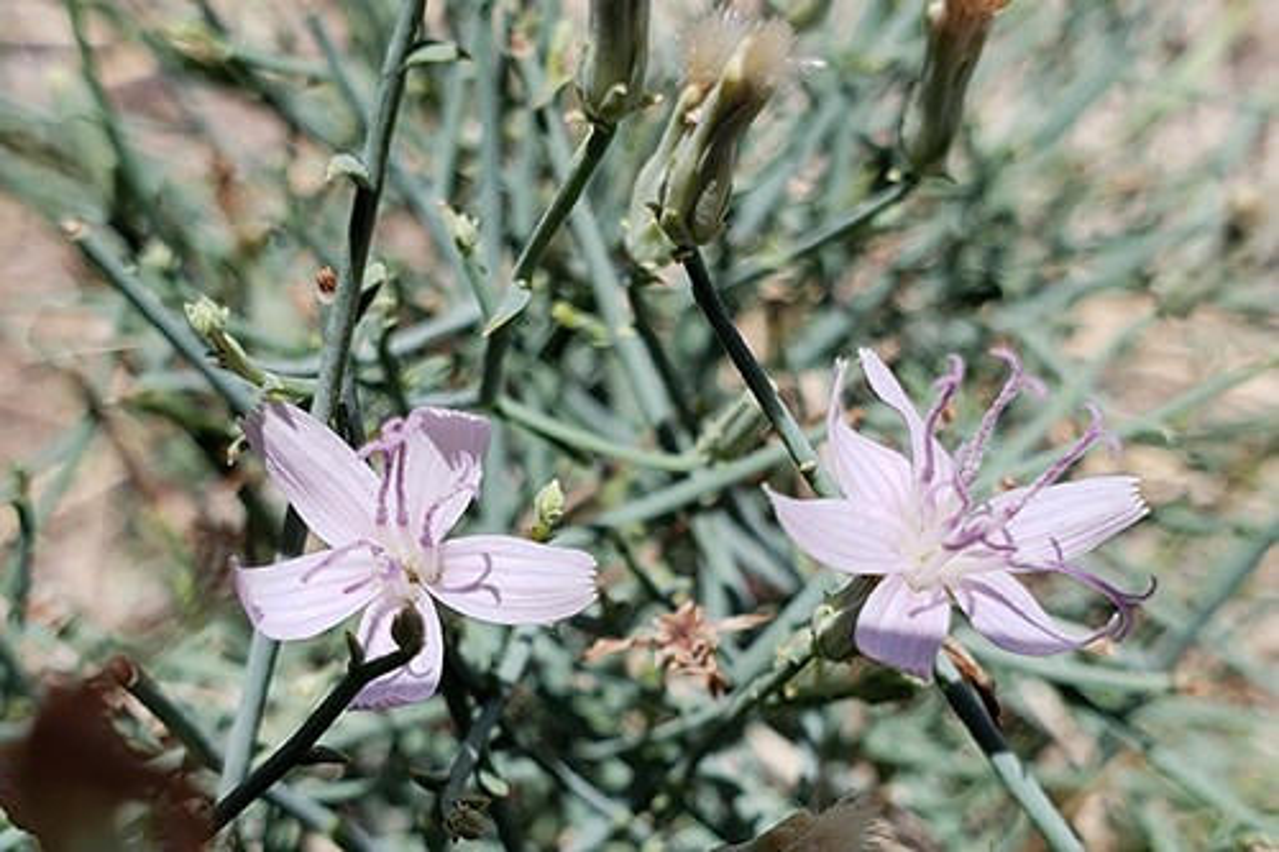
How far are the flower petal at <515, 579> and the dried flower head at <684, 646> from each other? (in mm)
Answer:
30 mm.
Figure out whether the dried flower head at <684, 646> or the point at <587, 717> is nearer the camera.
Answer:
The dried flower head at <684, 646>.
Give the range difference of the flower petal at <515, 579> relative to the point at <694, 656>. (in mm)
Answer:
-27 mm.
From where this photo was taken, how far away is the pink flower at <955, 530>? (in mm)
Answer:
171 mm.
